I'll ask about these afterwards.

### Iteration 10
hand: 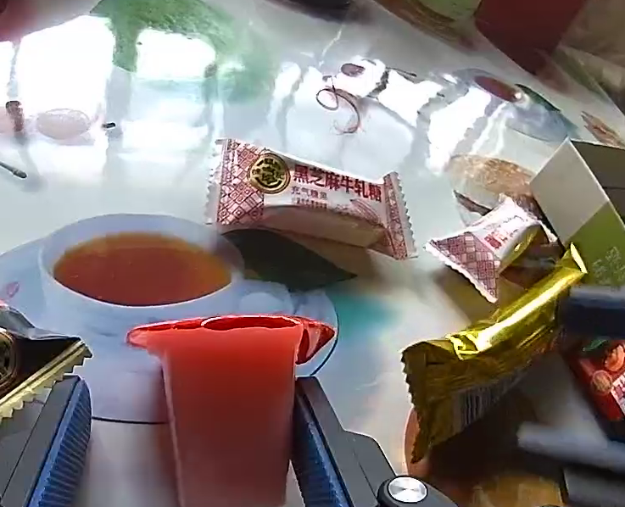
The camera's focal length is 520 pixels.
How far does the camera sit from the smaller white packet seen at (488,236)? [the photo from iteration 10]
Approx. 19.4cm

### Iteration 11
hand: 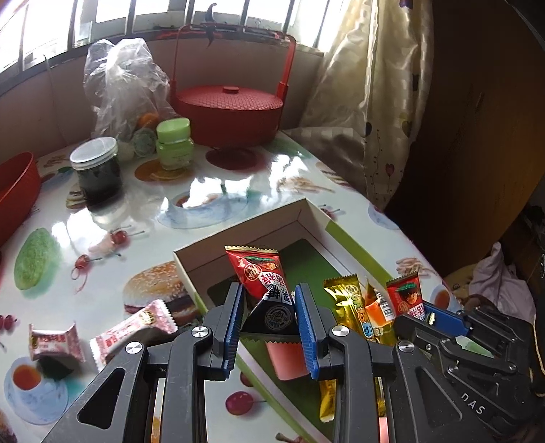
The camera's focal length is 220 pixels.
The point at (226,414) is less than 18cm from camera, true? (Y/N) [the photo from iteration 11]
Y
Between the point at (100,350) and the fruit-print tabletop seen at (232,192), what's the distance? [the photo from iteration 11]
Approx. 23.1cm
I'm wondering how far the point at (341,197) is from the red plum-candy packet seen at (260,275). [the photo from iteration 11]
Approx. 23.7cm
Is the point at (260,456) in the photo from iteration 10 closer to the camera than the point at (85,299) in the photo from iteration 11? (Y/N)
Y
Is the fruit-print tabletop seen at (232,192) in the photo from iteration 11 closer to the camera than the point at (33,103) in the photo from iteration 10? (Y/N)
N
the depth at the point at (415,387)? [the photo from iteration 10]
Approx. 14.4cm
